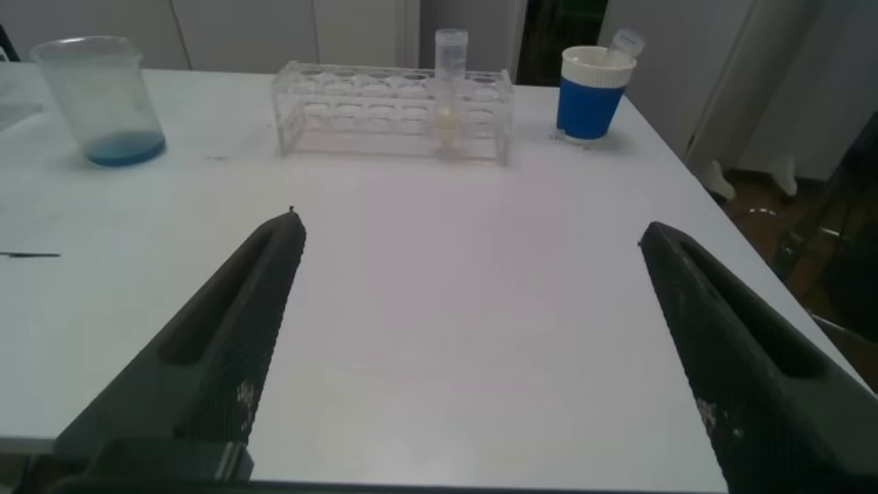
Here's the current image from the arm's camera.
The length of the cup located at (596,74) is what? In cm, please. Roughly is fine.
Roughly 10cm.
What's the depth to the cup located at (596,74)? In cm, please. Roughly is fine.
It's about 45cm away.
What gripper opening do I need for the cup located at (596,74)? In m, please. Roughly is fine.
Roughly 0.06m.
